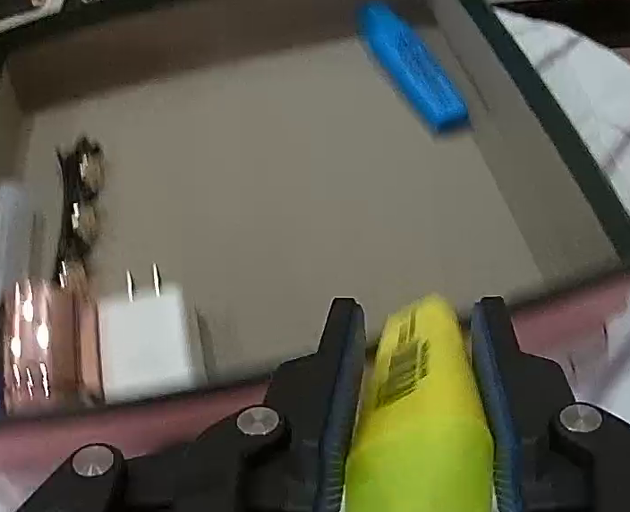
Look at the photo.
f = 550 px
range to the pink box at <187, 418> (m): 0.179
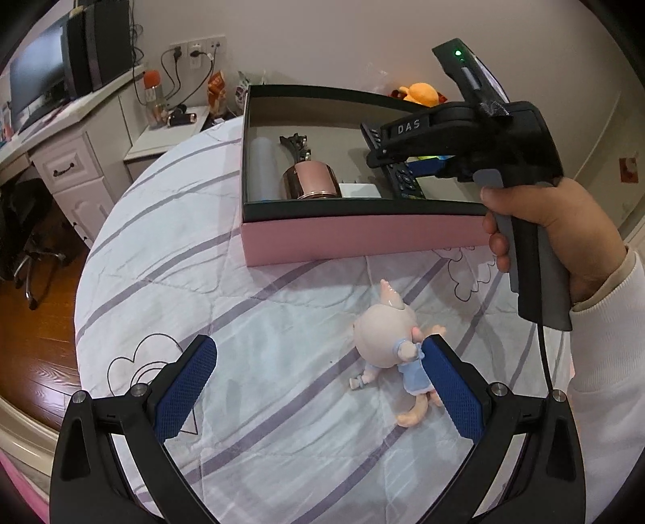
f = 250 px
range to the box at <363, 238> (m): 0.174
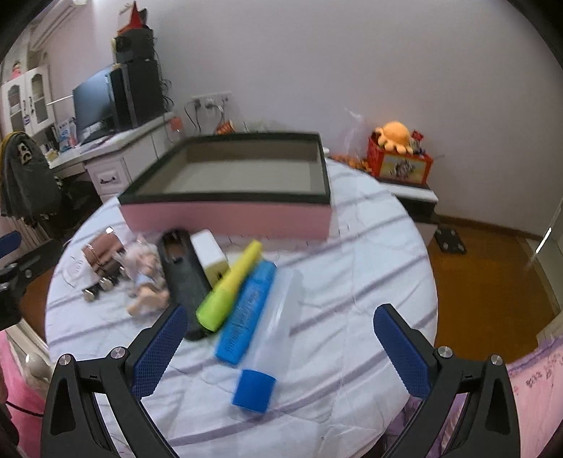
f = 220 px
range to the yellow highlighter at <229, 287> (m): 0.175
